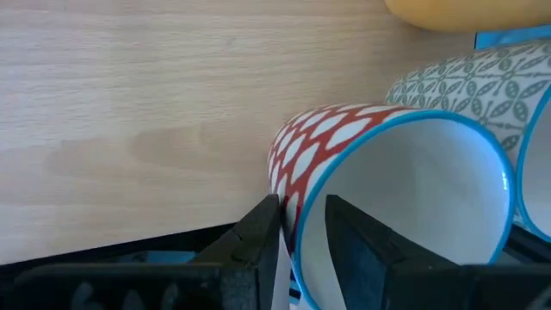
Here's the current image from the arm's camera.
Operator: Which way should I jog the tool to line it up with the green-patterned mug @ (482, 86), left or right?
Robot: right
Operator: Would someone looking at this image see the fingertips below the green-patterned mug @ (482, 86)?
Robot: yes
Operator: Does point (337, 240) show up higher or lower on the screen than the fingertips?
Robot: lower
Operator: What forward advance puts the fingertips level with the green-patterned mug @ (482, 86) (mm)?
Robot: 27
